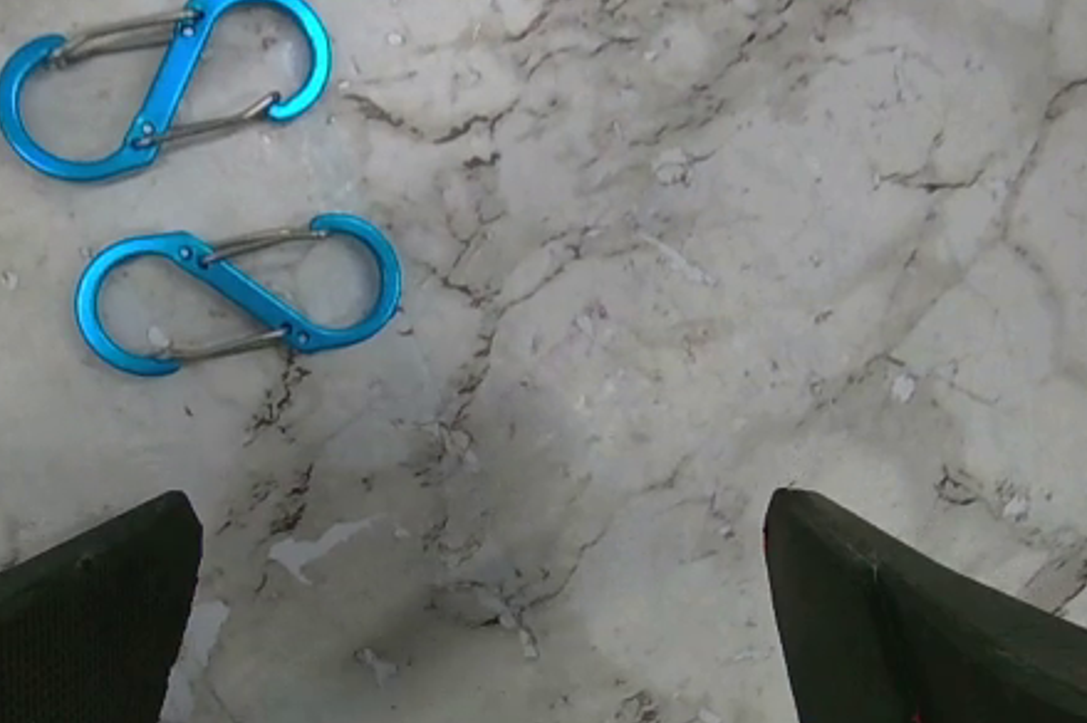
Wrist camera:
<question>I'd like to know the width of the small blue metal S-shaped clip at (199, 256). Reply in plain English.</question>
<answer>That'd be about 19 mm.</answer>
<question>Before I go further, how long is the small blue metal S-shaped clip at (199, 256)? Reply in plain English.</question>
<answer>Maybe 51 mm.</answer>
